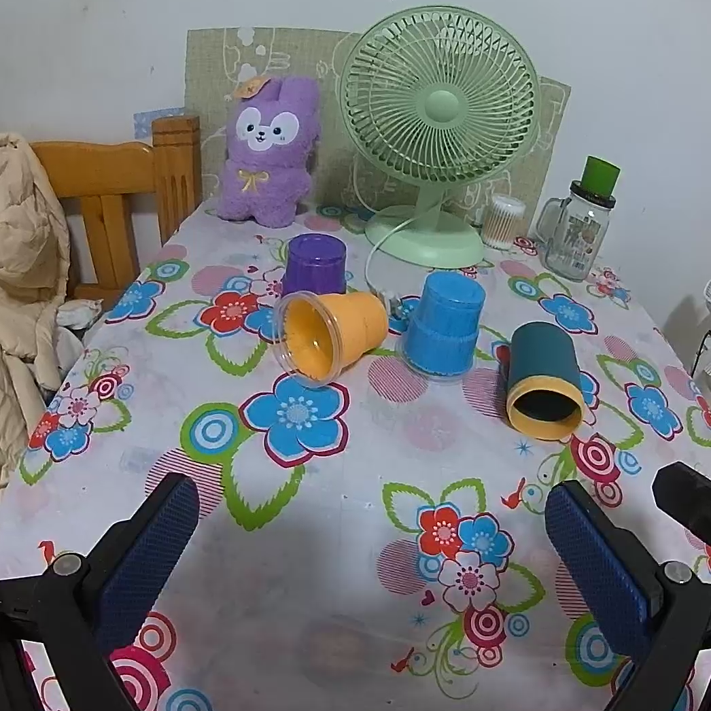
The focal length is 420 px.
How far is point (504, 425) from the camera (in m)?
0.341
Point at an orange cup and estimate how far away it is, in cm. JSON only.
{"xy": [351, 322], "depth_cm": 32.6}
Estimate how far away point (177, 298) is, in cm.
41.3
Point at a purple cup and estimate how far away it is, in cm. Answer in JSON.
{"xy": [317, 257], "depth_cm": 35.3}
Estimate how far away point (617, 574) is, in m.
0.068
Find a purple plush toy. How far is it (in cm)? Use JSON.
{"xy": [271, 132], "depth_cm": 49.8}
